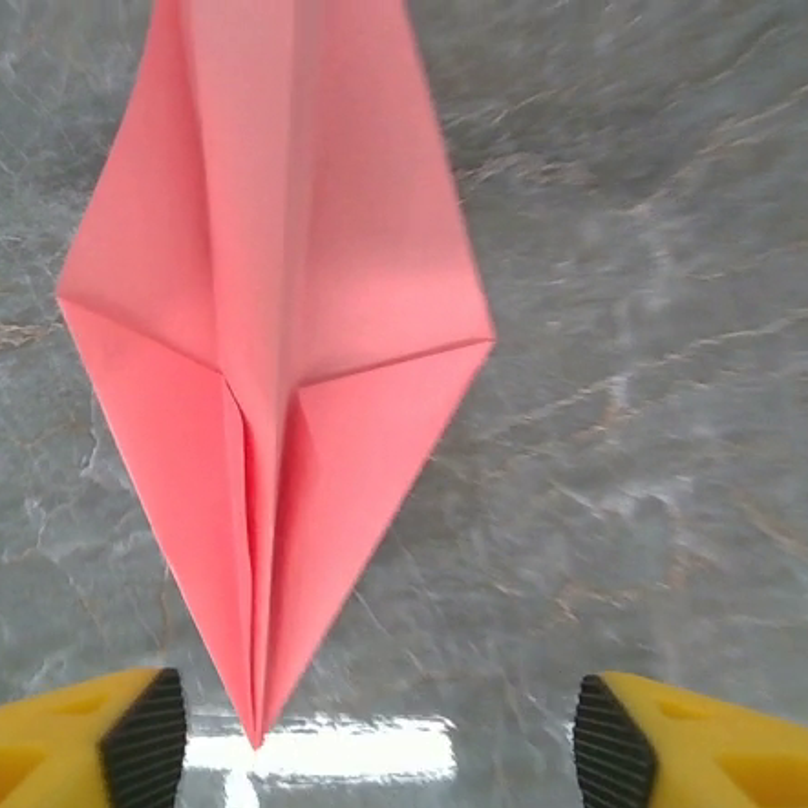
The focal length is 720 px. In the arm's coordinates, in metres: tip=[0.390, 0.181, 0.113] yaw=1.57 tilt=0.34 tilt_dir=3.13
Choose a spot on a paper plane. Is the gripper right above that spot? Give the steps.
Paper plane: at (324, 260)
Going straight down, the gripper lands at: (378, 525)
Gap right in the image ≈ -0.014 m
Gap up in the image ≈ 0.068 m
Image right, in the arm's axes = (cos(yaw), sin(yaw)) = (cos(1.57), sin(1.57)) = (0.001, 1.000)
Image up, in the arm's axes = (-sin(yaw), cos(yaw)) = (-1.000, 0.001)
Move = gap right × image right + gap up × image up = -0.014 × (0.001, 1.000) + 0.068 × (-1.000, 0.001) = (-0.068, -0.014) m
Goal = tip + move = (0.390, 0.181) + (-0.068, -0.014) = (0.322, 0.167) m
Distance to move = √((-0.068)² + (-0.014)²) = 0.069 m
Lined up (within 0.02 m)? 0.069 ≥ 0.02, so no
